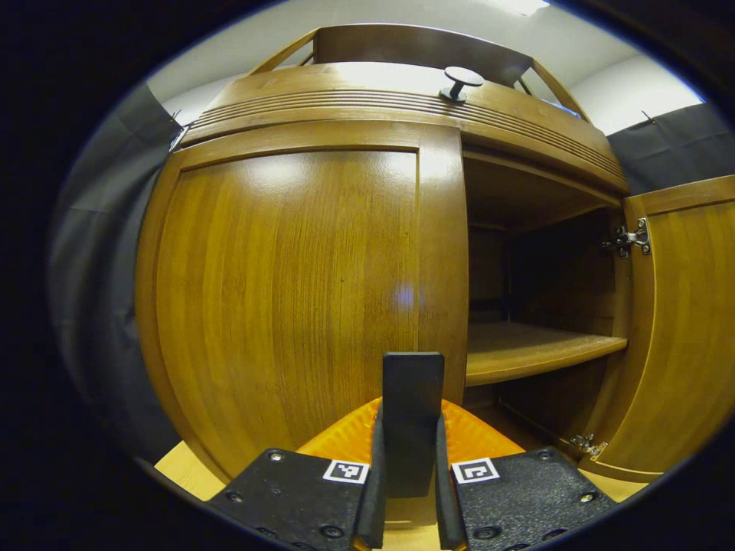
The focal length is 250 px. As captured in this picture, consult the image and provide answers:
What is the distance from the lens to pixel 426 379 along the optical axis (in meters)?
0.104

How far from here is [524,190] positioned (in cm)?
22.4

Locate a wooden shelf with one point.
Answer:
[527, 348]

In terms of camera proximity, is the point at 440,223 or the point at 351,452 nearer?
the point at 351,452

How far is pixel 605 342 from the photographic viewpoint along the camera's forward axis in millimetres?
179

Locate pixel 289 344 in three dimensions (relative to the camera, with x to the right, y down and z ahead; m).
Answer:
(-0.048, 0.046, 0.136)

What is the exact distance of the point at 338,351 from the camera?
0.448ft

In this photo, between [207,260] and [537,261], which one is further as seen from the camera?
[537,261]

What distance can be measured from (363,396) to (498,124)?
27.3cm

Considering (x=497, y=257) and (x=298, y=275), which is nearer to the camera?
(x=298, y=275)

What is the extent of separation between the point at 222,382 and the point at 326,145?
0.193 metres

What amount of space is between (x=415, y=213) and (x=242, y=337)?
140 mm

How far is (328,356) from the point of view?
0.136m

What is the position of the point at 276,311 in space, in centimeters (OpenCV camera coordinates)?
(-5.5, 2.4, 13.8)

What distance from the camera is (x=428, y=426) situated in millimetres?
96

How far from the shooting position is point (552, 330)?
314 mm

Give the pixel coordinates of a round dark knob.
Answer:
[460, 79]

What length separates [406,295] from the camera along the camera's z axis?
0.140 metres
